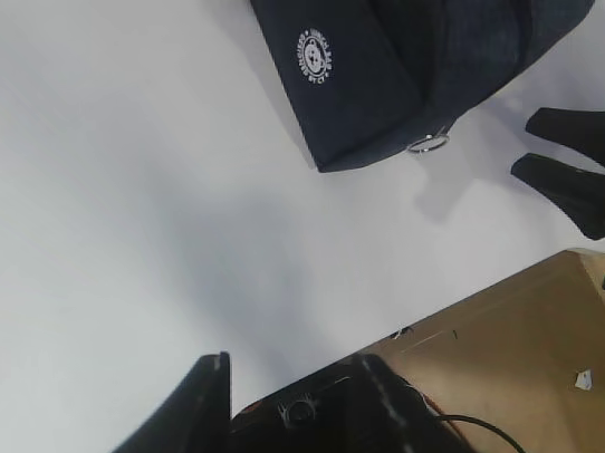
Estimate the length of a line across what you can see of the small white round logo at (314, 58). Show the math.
Real size ≈ 3.6 cm
Edges: (314, 29), (314, 83)
Apparent size = 83 − 29 = 54 px
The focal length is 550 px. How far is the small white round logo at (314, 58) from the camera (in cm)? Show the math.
Distance = focal length × real size / apparent size = 550 × 3.6 / 54 = 36.7 cm
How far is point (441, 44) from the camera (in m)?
0.29
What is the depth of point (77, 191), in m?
0.39
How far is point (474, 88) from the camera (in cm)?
31.3
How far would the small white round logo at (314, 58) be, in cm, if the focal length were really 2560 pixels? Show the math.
Distance = focal length × real size / apparent size = 2560 × 3.6 / 54 = 170.7 cm
